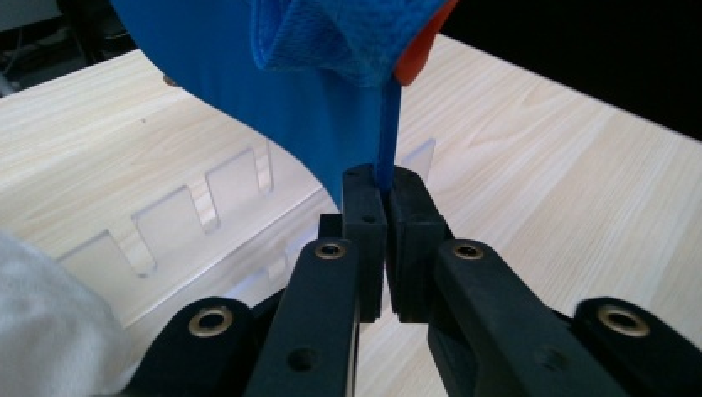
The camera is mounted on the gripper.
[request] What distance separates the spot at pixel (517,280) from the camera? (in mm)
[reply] 67 mm
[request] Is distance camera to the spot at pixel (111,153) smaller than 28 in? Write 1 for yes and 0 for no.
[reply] 1
